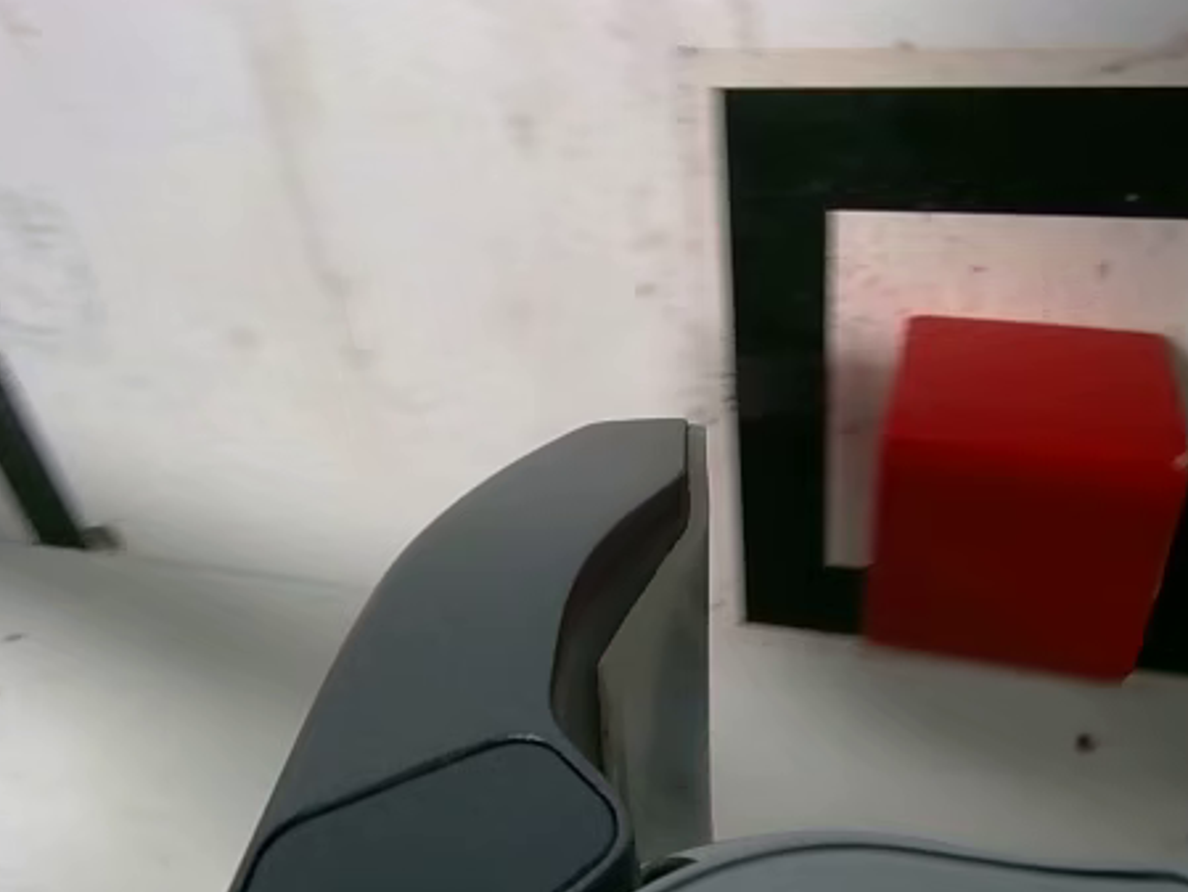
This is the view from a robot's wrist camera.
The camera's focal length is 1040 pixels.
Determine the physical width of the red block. Maybe 0.038 m.
